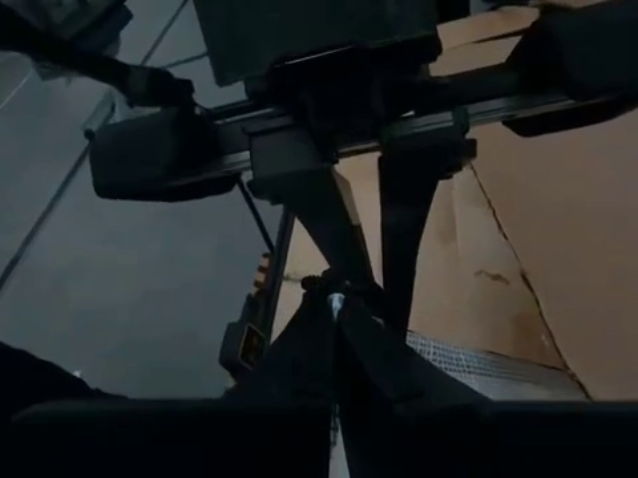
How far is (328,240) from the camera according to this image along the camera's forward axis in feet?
0.571

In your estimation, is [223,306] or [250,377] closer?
[250,377]

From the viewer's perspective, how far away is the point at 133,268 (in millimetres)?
1835

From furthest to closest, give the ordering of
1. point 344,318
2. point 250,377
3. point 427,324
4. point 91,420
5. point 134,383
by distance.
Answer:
point 134,383, point 427,324, point 344,318, point 250,377, point 91,420

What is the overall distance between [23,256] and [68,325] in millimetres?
722

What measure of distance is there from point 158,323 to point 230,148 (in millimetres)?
1575

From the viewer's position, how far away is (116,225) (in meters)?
2.091

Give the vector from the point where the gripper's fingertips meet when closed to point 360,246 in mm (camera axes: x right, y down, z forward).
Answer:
(13, -16, 65)

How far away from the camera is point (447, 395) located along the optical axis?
0.062 metres

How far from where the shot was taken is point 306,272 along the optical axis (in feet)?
1.764

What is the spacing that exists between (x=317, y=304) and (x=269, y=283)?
0.445m

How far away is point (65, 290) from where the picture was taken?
1.890 metres

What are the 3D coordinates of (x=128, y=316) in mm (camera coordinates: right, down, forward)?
(-758, 309, 1666)

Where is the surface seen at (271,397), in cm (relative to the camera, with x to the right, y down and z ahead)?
(-0.7, 2.2, 6.0)

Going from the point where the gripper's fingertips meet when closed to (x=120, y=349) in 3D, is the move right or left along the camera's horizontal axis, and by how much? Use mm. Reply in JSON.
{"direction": "left", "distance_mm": 748}

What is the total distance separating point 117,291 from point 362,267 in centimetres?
184.0

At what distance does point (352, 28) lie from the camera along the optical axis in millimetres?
108

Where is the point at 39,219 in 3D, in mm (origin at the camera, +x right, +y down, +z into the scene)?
(-1561, -108, 2304)

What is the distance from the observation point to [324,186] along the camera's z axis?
16.1 centimetres

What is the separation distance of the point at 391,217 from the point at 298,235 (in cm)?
41.6

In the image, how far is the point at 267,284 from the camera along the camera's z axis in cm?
53.8

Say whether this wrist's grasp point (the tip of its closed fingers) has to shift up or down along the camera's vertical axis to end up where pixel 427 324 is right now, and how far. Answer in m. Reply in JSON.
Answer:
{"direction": "down", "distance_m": 0.066}

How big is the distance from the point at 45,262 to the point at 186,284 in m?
0.939

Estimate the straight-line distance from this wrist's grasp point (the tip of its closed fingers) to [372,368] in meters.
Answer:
0.039

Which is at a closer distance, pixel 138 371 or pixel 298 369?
pixel 298 369

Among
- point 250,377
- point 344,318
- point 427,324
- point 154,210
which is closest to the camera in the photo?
point 250,377

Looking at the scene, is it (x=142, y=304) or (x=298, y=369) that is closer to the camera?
(x=298, y=369)
